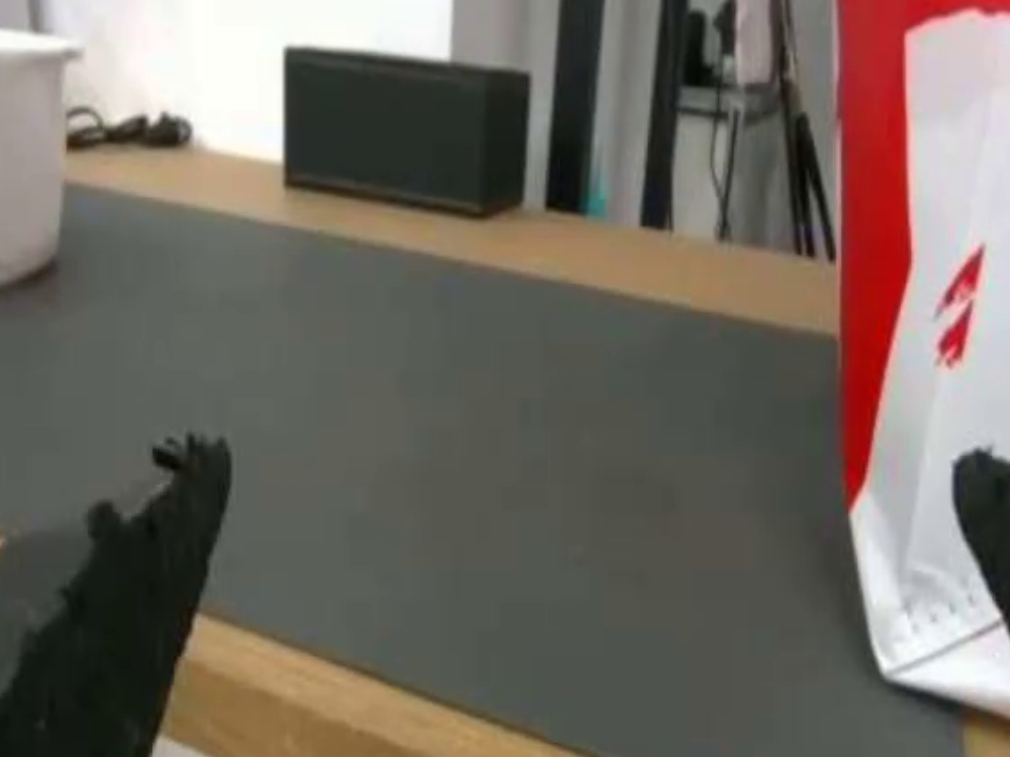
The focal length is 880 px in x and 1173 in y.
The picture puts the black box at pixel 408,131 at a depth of 30.6 in.
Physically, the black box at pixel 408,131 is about 8.8 in in length.
